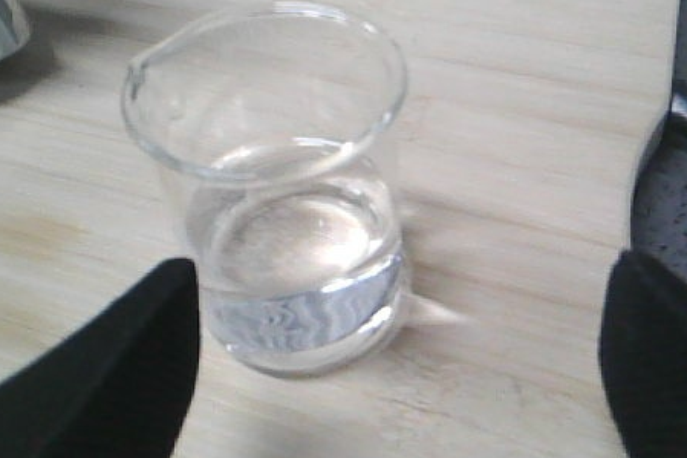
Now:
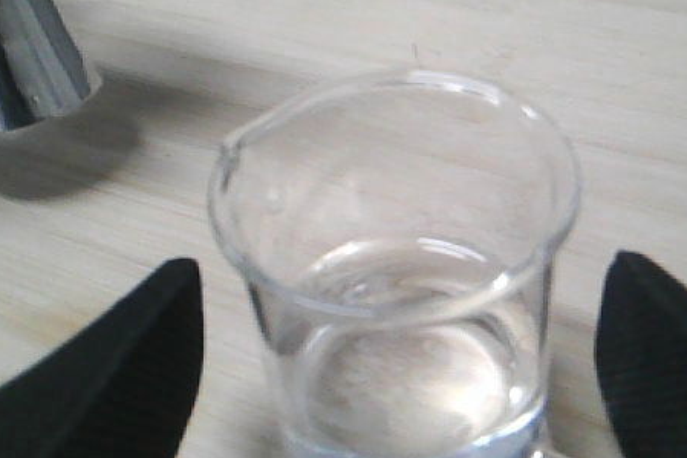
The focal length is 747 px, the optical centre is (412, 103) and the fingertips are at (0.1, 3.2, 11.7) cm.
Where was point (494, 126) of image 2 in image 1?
[344, 42]
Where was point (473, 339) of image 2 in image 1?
[346, 212]
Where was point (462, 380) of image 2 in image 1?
[336, 241]
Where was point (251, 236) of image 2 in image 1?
[159, 137]
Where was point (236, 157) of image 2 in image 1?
[141, 74]
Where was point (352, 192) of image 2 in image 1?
[240, 106]
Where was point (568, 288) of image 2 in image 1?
[430, 177]
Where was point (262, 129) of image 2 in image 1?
[162, 52]
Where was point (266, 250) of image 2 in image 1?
[173, 148]
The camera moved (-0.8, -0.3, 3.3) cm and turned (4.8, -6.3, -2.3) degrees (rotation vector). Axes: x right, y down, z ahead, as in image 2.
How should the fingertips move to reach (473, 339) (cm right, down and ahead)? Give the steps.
Match in image 1: (346, 212)
Lens distortion: small
With the camera's turn undone = (346, 212) rotated by (-4.8, 6.3, 2.3) degrees = (422, 275)
Disparity in y = 275 - 339 = -64 px
Pixels from centre = 275 - 103 = 172 px
Depth = (focal length × move down - pixels from centre × move ahead) / disparity = (747 × (-0.3) - 172 × 3.3) / (-64) = (-224.1 - 567.6) / (-64) = -791.7 / (-64) = 12.4 cm
Right of the camera = (x - centre x) × depth / focal length = (473 - 412) × 12.4 / 747 = 1.0 cm
Down from the camera = (y - centre y) × depth / focal length = (339 - 103) × 12.4 / 747 = 3.9 cm
From the fingertips = (right, down, depth) - fingertips = (1.0, 3.9, 12.4) - (0.1, 3.2, 11.7) = (0.9, 0.7, 0.7) cm
Between the fingers? yes
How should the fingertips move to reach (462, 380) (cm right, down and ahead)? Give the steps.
Match in image 1: (336, 241)
Lens distortion: small
With the camera's turn undone = (336, 241) rotated by (-4.8, 6.3, 2.3) degrees = (411, 304)
Disparity in y = 304 - 380 = -76 px
Pixels from centre = 304 - 103 = 201 px
Depth = (focal length × move down - pixels from centre × move ahead) / disparity = (747 × (-0.3) - 201 × 3.3) / (-76) = (-224.1 - 663.3) / (-76) = -887.4 / (-76) = 11.7 cm
Right of the camera = (x - centre x) × depth / focal length = (462 - 412) × 11.7 / 747 = 0.8 cm
Down from the camera = (y - centre y) × depth / focal length = (380 - 103) × 11.7 / 747 = 4.3 cm
From the fingertips = (right, down, depth) - fingertips = (0.8, 4.3, 11.7) - (0.1, 3.2, 11.7) = (0.7, 1.1, 0.0) cm
Between the fingers? maybe
